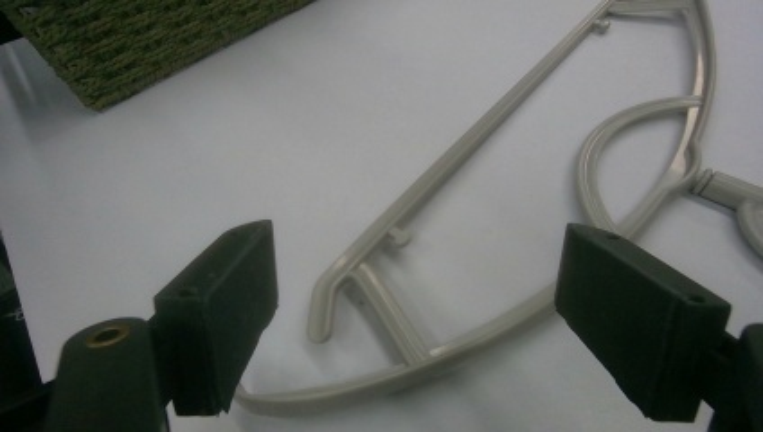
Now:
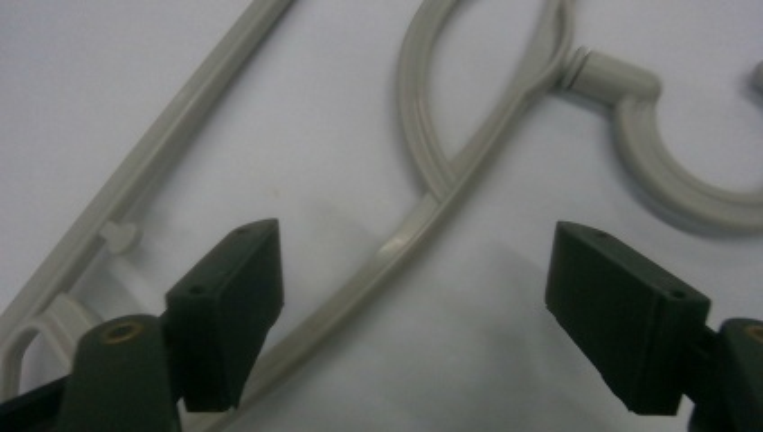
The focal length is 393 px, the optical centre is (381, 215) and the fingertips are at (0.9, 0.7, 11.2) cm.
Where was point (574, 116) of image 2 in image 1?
[705, 213]
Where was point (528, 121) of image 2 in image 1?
[668, 211]
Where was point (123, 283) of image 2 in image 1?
[388, 270]
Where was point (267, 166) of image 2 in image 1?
[482, 215]
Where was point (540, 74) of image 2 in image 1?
[678, 182]
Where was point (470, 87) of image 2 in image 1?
[625, 185]
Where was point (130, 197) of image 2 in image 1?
[404, 216]
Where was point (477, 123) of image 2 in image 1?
[632, 206]
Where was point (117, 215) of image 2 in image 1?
[400, 224]
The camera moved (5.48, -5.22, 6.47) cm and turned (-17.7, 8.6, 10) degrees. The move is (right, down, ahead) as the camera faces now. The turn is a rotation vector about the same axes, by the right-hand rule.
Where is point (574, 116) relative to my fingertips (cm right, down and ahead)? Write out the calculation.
Match in image 1: (705, 213)
Lens distortion: small
Without the rotation = (705, 213) rotated by (17.7, -8.6, -10) degrees = (619, 44)
Shift in y = 44 - 116 = -72 px
Pixels from centre = 44 - 215 = -171 px
Depth = (focal length * move down - pixels from centre * move ahead) / shift = (393 * (-5.22) - (-171) * 6.47) / (-72) = (-2051.46 - (-1106.37)) / (-72) = -945.09 / (-72) = 13.1 cm
Right of the camera = (x - centre x) * depth / focal length = (574 - 381) * 13.1 / 393 = 6.4 cm
Down from the camera = (y - centre y) * depth / focal length = (116 - 215) * 13.1 / 393 = -3.3 cm
Offset = (right, down, depth) - fingertips = (6.4, -3.3, 13.1) - (0.9, 0.7, 11.2) = (5.5, -4.0, 1.9) cm
Would the fingertips close on that exact spot? no
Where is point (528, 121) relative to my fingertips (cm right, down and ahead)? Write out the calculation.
Match in image 1: (668, 211)
Lens distortion: small
Without the rotation = (668, 211) rotated by (17.7, -8.6, -10) degrees = (587, 47)
Shift in y = 47 - 121 = -74 px
Pixels from centre = 47 - 215 = -168 px
Depth = (focal length * move down - pixels from centre * move ahead) / shift = (393 * (-5.22) - (-168) * 6.47) / (-74) = (-2051.46 - (-1086.96)) / (-74) = -964.5 / (-74) = 13.0 cm
Right of the camera = (x - centre x) * depth / focal length = (528 - 381) * 13.0 / 393 = 4.9 cm
Down from the camera = (y - centre y) * depth / focal length = (121 - 215) * 13.0 / 393 = -3.1 cm
Offset = (right, down, depth) - fingertips = (4.9, -3.1, 13.0) - (0.9, 0.7, 11.2) = (4.0, -3.8, 1.8) cm
Would the fingertips close on that exact spot? no
